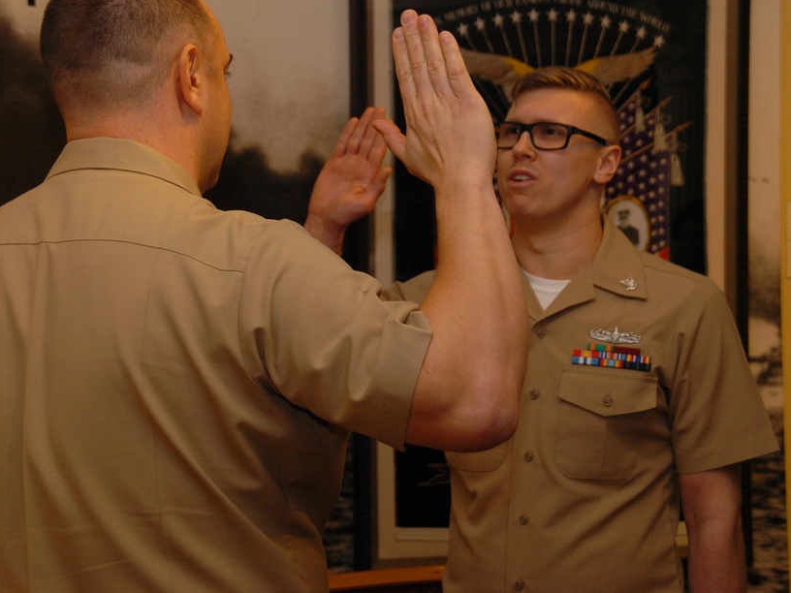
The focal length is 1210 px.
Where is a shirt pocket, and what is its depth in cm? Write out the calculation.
Pixel: (602, 422)
Endpoints: (576, 479), (625, 371)
Size in the image = √((625 − 576)² + (479 − 371)²) = 119 px
Physical size ≈ 15.3 cm
Depth = focal length × physical size ÷ size in the image = 1210 × 15.3 ÷ 119 = 155.6 cm
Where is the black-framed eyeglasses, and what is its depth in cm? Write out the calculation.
Pixel: (542, 135)
Endpoints: (495, 133), (608, 140)
Size in the image = √((608 − 495)² + (140 − 133)²) = 113 px
Physical size ≈ 15.8 cm
Depth = focal length × physical size ÷ size in the image = 1210 × 15.8 ÷ 113 = 169.2 cm
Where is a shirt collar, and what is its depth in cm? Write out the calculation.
Pixel: (122, 161)
Endpoints: (62, 151), (190, 174)
Size in the image = √((190 − 62)² + (174 − 151)²) = 130 px
Physical size ≈ 12.6 cm
Depth = focal length × physical size ÷ size in the image = 1210 × 12.6 ÷ 130 = 117.3 cm
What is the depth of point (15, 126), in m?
1.76
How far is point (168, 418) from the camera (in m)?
1.08
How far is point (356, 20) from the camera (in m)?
1.82
